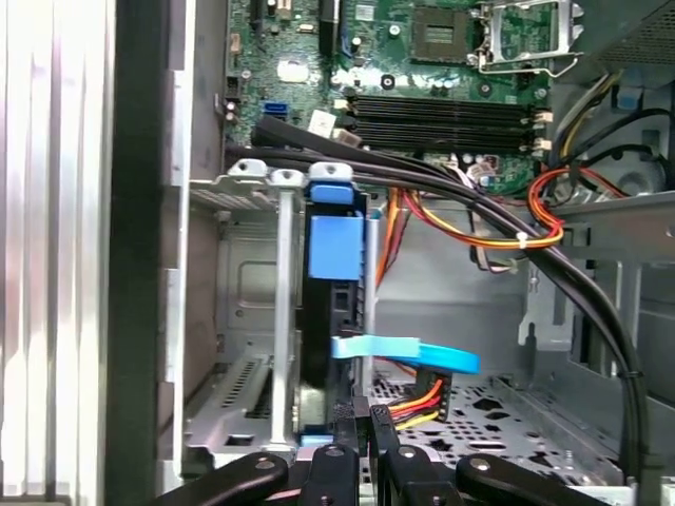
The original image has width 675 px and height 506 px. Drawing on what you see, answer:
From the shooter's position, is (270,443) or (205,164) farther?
(205,164)

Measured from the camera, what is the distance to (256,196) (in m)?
0.217

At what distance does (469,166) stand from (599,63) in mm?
114

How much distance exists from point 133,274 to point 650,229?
24.8 centimetres

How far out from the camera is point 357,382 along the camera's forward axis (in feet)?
0.610

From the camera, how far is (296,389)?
18.0 centimetres

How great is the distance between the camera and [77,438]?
0.331 metres

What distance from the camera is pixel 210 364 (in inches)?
11.41

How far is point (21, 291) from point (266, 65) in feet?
0.851

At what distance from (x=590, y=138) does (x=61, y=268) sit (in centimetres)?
41.6

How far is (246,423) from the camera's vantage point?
202mm

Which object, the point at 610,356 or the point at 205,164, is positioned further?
the point at 610,356

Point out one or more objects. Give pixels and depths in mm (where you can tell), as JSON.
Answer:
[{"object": "flat blue cable", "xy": [406, 353]}, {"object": "disk", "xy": [335, 265], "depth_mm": 172}]

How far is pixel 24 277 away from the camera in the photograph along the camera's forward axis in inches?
12.77

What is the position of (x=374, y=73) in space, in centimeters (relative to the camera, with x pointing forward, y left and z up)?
(31.1, -2.8, 13.8)

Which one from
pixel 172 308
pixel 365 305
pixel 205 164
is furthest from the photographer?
pixel 205 164

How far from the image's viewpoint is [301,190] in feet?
0.580

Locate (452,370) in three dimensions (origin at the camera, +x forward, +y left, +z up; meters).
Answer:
(0.175, -0.048, -0.047)
